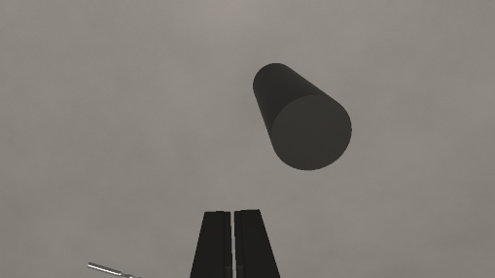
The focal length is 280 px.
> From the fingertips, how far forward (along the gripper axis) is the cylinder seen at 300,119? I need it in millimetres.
Around 14 mm.
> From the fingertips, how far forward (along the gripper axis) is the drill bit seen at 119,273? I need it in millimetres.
Around 91 mm.
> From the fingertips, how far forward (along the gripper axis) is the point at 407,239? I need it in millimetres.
Around 89 mm.
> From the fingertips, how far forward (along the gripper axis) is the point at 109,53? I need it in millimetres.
Around 92 mm.
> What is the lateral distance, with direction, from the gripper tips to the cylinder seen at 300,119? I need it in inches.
0.9 in to the right.
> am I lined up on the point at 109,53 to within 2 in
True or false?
False.
